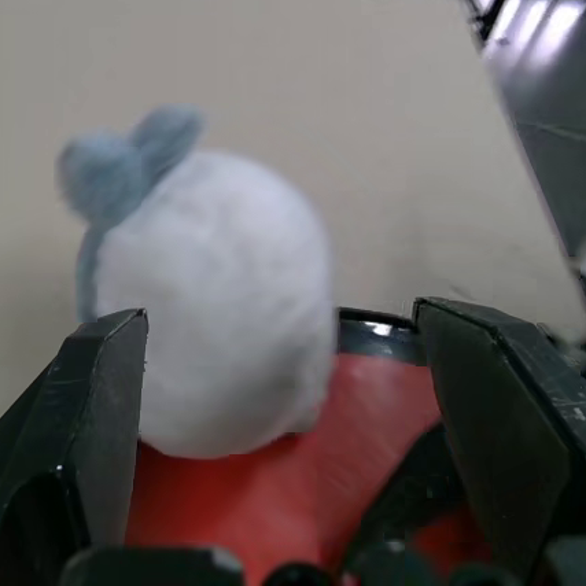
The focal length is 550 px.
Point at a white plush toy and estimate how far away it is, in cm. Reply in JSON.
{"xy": [199, 239], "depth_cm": 12.8}
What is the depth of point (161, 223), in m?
0.13
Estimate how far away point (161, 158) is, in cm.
13.1
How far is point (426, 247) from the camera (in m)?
0.26
